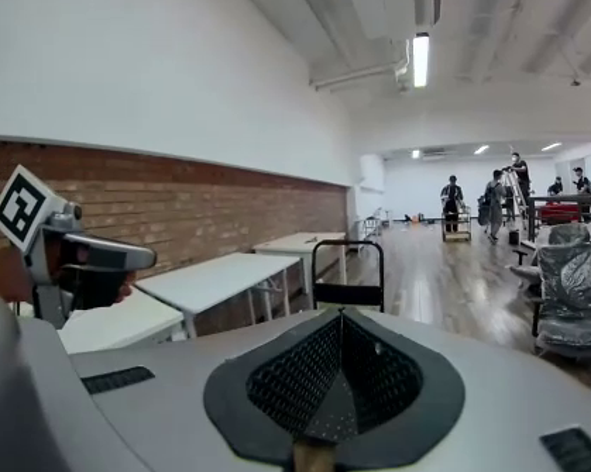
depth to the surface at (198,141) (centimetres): 125
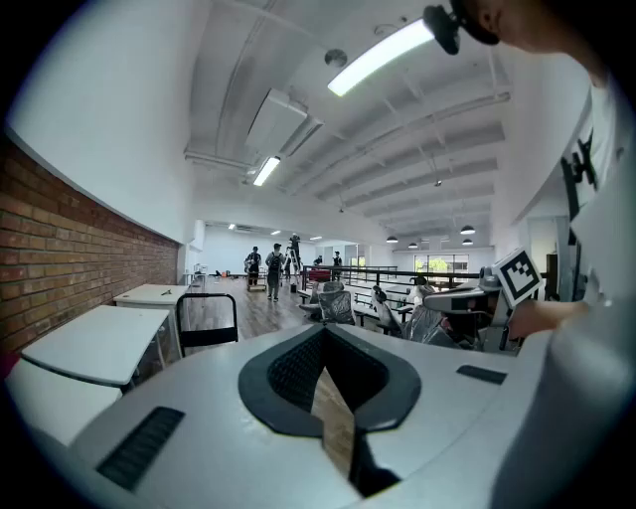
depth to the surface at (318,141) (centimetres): 260
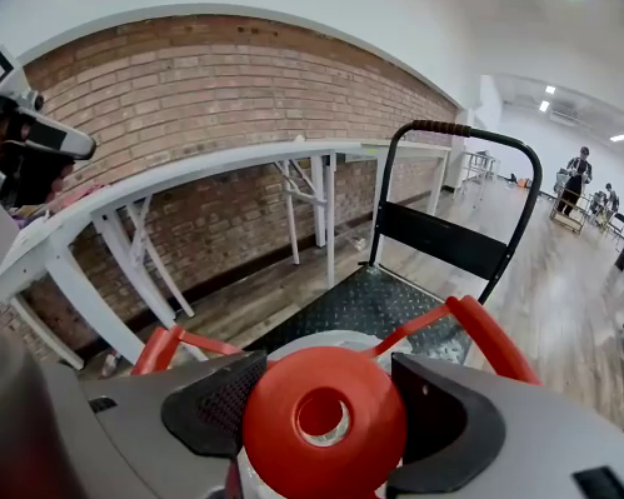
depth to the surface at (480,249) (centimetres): 47
